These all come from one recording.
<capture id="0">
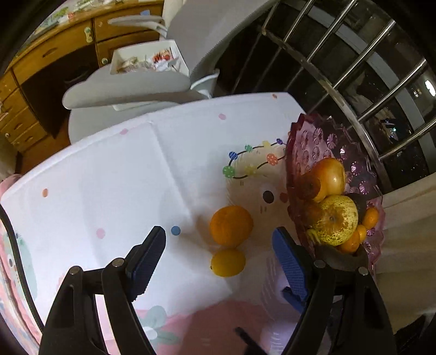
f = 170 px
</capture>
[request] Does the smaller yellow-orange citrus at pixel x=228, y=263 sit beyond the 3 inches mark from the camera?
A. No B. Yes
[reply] B
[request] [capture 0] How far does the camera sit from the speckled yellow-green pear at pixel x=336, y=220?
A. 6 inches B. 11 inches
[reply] A
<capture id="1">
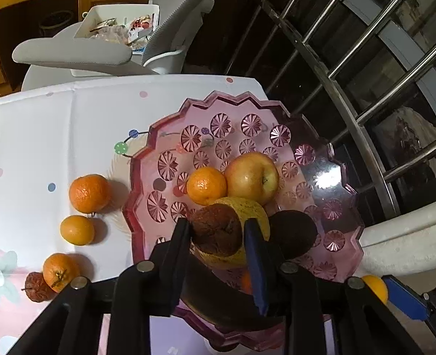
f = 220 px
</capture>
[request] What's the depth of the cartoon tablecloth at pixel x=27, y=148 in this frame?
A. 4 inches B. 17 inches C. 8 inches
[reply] C
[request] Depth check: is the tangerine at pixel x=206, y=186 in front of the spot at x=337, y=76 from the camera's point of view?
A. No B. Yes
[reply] B
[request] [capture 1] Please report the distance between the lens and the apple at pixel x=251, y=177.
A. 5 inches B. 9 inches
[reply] B
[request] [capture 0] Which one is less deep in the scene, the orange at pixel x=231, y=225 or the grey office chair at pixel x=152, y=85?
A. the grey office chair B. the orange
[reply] B
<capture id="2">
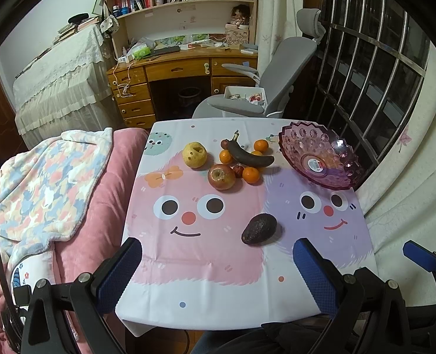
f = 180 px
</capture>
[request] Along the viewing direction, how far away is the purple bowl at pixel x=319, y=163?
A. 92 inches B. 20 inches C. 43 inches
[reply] B
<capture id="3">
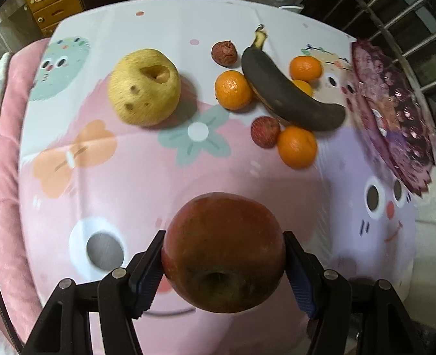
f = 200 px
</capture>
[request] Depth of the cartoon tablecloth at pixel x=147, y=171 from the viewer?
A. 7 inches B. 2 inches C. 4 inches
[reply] A
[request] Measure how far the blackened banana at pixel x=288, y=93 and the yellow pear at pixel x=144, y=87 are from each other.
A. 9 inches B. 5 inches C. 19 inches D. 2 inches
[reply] B
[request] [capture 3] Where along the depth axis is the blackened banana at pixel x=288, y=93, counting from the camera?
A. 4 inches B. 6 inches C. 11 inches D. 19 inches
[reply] B
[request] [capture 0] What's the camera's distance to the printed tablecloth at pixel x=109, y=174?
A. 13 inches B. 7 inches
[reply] B
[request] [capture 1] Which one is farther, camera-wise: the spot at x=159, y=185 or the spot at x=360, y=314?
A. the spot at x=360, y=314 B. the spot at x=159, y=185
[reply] B
